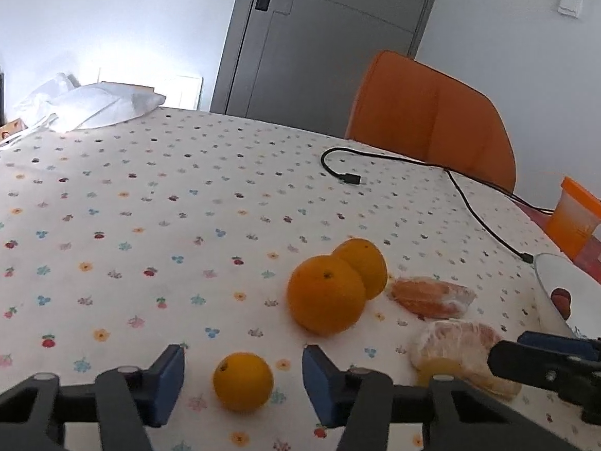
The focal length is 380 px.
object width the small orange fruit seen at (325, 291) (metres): 0.042
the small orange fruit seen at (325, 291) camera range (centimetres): 18.7
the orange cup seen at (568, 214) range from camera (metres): 0.434
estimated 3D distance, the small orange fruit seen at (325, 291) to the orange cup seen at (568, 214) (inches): 20.9
